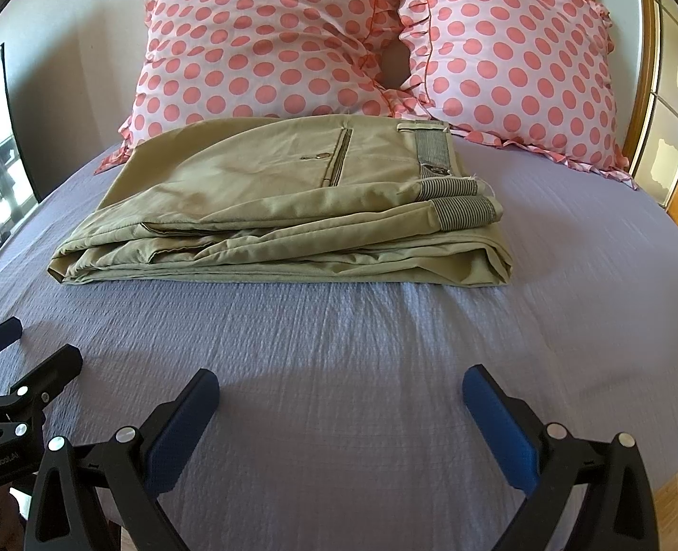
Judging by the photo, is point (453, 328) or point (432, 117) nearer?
point (453, 328)

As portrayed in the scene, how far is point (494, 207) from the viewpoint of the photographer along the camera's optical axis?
0.14m

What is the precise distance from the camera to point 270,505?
77mm

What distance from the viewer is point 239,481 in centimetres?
8.3

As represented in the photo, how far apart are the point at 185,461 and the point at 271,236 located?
4.11 inches

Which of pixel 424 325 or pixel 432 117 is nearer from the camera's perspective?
pixel 424 325

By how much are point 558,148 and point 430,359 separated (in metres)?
0.43

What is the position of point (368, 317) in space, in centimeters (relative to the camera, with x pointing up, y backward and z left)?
(-2.0, -13.8, -1.4)

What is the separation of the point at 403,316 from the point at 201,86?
0.42 metres

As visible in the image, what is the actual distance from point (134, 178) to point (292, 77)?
0.818 feet

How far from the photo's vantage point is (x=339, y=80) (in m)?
0.35

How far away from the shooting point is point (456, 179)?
146 millimetres

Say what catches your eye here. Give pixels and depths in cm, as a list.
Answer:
- bedspread (390, 359): 12.0 cm

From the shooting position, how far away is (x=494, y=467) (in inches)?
3.26

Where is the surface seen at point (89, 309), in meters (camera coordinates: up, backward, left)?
(-0.020, -0.143, 0.167)

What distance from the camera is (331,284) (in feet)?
0.51

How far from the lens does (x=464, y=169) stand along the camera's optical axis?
261 millimetres

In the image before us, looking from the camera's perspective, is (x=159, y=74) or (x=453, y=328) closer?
(x=453, y=328)
